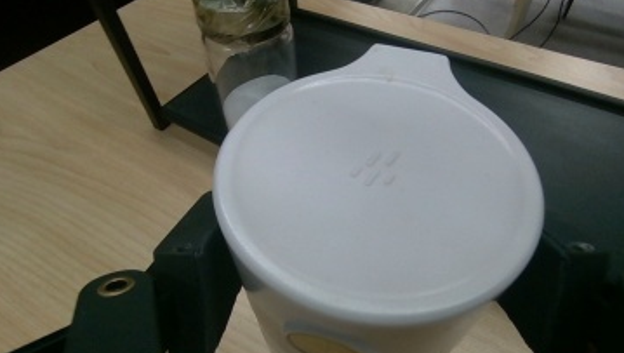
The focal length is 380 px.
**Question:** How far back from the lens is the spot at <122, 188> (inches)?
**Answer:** 11.2 in

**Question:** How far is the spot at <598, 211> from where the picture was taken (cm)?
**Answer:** 23.5 cm

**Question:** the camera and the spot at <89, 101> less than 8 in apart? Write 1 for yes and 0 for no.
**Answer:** 0

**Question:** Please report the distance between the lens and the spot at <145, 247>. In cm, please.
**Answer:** 24.9 cm

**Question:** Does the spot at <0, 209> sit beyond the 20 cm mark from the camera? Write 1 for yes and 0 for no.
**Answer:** 1

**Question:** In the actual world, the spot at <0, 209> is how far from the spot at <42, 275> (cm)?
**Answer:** 7.4 cm

